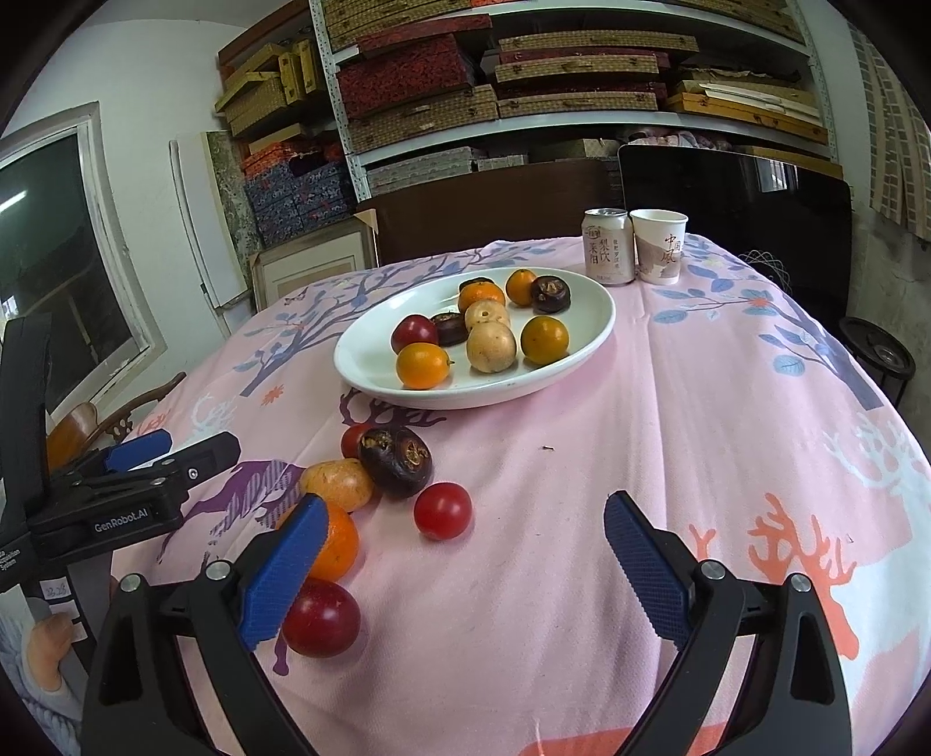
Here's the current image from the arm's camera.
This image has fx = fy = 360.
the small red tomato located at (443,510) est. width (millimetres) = 30
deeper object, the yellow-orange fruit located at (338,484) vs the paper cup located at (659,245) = paper cup
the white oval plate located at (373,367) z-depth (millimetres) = 319
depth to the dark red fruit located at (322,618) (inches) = 4.8
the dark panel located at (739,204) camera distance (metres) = 0.766
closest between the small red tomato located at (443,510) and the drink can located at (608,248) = small red tomato
